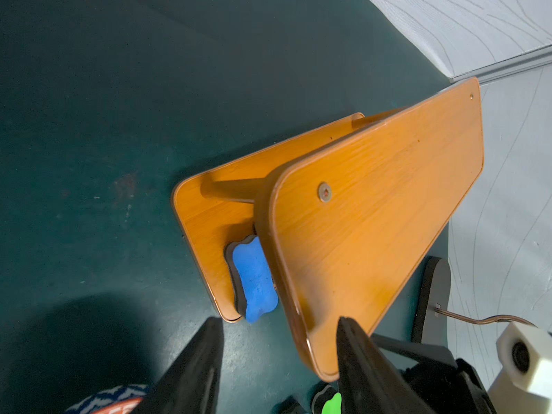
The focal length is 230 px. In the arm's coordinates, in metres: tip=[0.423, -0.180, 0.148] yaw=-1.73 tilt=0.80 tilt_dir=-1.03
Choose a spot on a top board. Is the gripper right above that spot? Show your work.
Top board: at (383, 215)
Where the gripper would land: (184, 265)
Offset right in the picture ~ 0.072 m
Offset up in the picture ~ 0.042 m
Picture right, in the arm's axes = (cos(yaw), sin(yaw)) = (cos(-1.73), sin(-1.73)) = (-0.159, -0.987)
Picture up, in the arm's axes = (-sin(yaw), cos(yaw)) = (0.987, -0.159)
Move = offset right * picture right + offset up * picture up = 0.072 * (-0.159, -0.987) + 0.042 * (0.987, -0.159) = (0.030, -0.078) m
New position = tip + move = (0.423, -0.180) + (0.030, -0.078) = (0.453, -0.258) m
Distance to move = sqrt(0.030**2 + (-0.078)**2) = 0.084 m
Lined up (within 0.02 m)? 0.084 >= 0.02, so no
